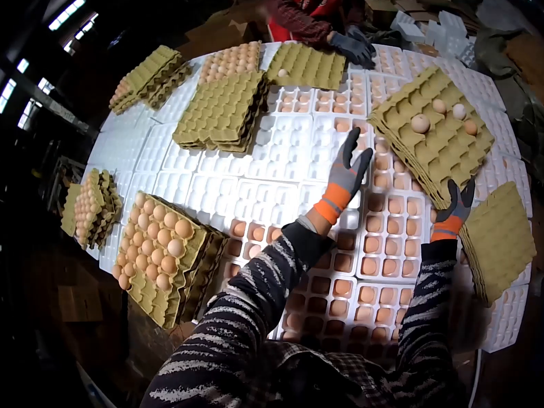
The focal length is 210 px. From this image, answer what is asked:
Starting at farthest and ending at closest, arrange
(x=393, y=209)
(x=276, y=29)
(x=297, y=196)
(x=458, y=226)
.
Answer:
(x=276, y=29) → (x=297, y=196) → (x=393, y=209) → (x=458, y=226)

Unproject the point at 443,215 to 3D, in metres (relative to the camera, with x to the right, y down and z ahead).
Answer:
(0.379, 0.029, 0.356)

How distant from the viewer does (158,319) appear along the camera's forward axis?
0.426m

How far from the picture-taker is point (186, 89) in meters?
0.866

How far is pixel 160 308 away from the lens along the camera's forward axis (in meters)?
0.437

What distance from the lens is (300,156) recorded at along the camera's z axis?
676mm

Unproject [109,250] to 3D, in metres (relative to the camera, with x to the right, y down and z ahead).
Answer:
(-0.773, 0.218, 0.755)

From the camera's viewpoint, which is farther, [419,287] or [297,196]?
[297,196]

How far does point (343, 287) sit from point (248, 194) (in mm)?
410

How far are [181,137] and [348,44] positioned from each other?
67.3 cm

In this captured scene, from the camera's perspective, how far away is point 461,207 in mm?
317

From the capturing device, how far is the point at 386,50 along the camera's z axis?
64.5 cm

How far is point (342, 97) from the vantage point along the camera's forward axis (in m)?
0.645

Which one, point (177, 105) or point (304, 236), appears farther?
point (177, 105)

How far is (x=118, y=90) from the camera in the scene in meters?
0.938

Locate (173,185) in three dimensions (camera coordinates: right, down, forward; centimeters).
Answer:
(-36.2, -6.5, 71.6)

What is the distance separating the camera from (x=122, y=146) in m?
0.901

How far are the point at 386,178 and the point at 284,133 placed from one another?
0.373m

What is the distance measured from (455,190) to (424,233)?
17.3 cm

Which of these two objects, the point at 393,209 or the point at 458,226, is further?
the point at 393,209

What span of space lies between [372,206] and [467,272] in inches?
15.06

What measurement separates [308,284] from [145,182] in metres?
0.748

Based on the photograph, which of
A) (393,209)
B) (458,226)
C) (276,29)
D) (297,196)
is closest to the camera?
(458,226)
